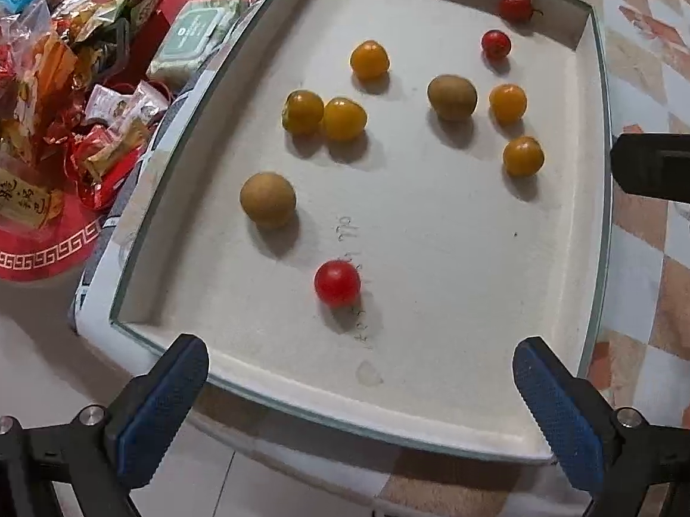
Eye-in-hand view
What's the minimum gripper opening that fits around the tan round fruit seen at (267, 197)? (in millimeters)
27 mm
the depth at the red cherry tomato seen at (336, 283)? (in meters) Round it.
0.15 m
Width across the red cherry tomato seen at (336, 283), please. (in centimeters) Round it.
2 cm
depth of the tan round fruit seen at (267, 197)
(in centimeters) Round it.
16 cm
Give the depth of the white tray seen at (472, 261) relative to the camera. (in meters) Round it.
0.17 m
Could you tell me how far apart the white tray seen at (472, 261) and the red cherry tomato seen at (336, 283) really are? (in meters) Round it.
0.07 m
